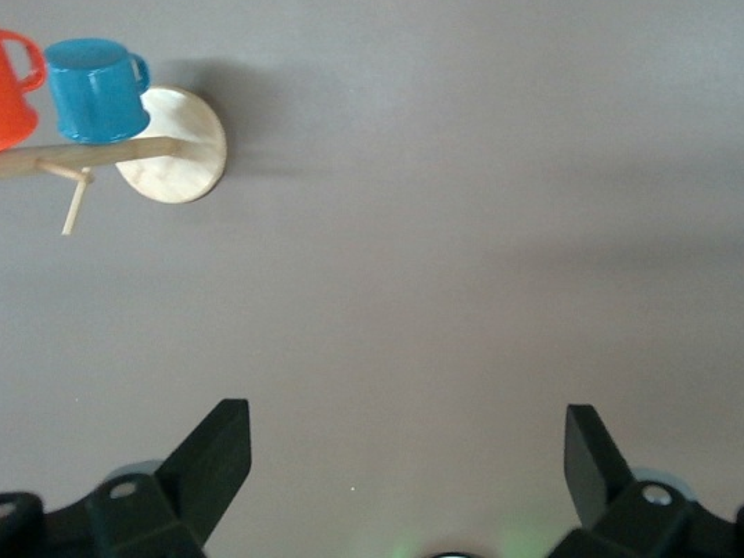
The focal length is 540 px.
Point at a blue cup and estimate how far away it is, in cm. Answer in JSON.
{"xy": [97, 79], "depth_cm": 44.1}
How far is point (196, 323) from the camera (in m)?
0.657
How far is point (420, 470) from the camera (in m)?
0.686
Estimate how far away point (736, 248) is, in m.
0.605
